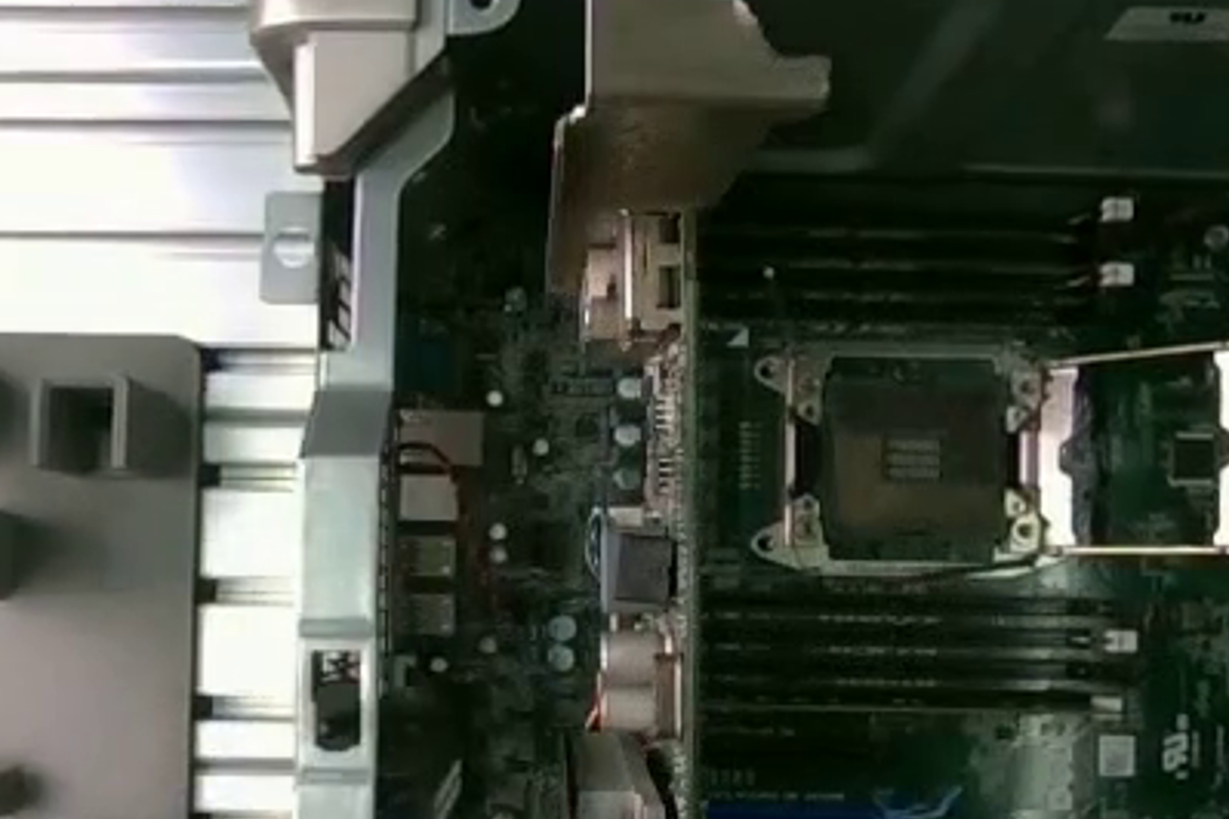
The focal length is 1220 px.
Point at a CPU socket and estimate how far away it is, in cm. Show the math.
Position in the image: (907, 460)
Edge pixels: (786, 460), (1024, 460)
Span in the image = 1024 - 786 = 238 px
Actual span ≈ 7.6 cm
Depth = focal length * actual span / span in the image = 1220 * 7.6 / 238 = 39.0 cm
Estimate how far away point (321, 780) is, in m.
0.244
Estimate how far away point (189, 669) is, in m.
0.410
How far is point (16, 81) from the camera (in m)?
0.419
